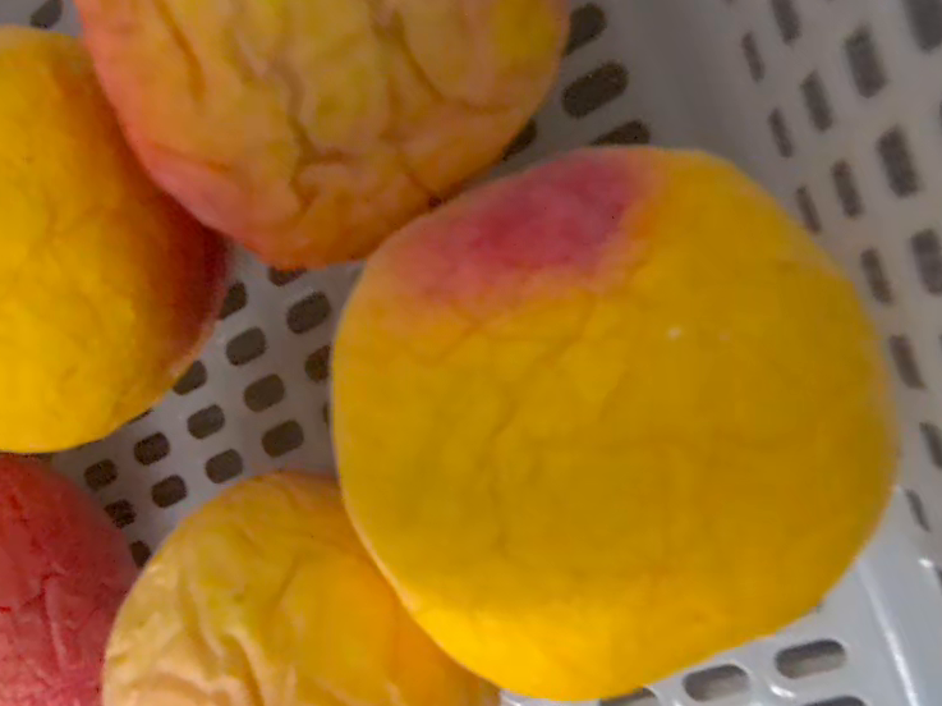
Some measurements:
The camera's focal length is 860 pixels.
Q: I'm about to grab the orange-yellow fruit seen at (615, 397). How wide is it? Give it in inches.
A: Approx. 2.5 in.
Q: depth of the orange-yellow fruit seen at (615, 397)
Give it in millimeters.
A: Approx. 87 mm.
